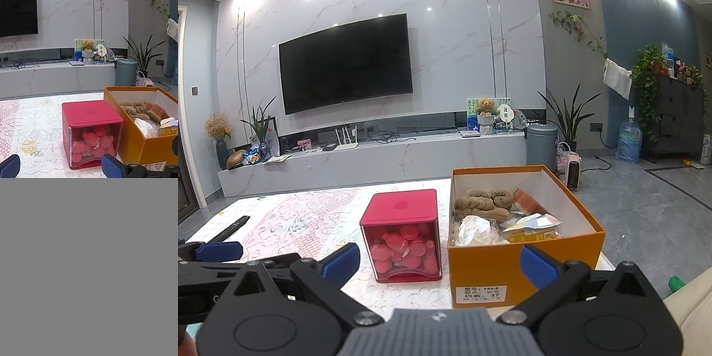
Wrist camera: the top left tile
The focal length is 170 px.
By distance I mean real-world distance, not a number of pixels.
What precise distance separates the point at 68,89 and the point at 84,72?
26.1 centimetres

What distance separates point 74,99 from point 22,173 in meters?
0.44

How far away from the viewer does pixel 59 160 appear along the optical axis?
1.264ft

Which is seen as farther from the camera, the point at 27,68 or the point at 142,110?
the point at 27,68

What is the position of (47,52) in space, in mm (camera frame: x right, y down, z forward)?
(-504, -466, 2094)

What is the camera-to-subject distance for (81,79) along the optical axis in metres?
2.01

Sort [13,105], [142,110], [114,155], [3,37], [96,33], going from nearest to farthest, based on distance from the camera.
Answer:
1. [114,155]
2. [142,110]
3. [13,105]
4. [3,37]
5. [96,33]

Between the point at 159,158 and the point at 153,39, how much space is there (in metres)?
2.42

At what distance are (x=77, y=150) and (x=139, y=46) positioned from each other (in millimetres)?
2281

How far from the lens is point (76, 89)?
202.7 cm

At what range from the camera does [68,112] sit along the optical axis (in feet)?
1.26

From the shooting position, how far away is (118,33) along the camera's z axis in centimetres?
222.9

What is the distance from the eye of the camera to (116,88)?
0.57 meters

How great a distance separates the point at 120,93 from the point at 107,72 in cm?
150.6

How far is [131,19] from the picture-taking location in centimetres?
222.9

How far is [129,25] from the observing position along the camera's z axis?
2.25 meters

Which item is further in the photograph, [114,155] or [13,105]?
[13,105]

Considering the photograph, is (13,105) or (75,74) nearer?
(13,105)

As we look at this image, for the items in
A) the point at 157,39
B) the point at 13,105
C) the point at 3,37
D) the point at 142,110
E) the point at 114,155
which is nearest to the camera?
the point at 114,155

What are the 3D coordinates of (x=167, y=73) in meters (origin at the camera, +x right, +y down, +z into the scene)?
(1.301, -0.295, 2.680)

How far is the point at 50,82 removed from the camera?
1919 millimetres

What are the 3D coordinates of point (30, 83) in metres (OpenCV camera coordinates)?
(-0.645, -0.068, 1.858)

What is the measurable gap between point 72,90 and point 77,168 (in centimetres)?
167.2
